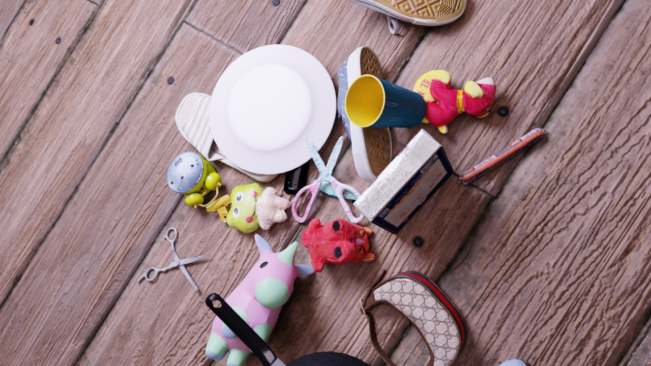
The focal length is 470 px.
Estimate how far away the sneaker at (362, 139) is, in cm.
79.4
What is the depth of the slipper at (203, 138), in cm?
89.4
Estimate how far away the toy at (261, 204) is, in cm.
84.0
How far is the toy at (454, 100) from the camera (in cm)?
75.3
